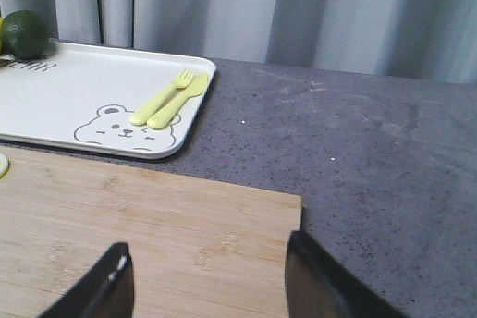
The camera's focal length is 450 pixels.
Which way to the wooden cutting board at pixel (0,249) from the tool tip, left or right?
Left.
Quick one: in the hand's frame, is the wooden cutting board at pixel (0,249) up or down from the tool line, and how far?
12.2 cm down.
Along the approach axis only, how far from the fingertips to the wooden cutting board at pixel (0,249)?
Approx. 19.7 cm.
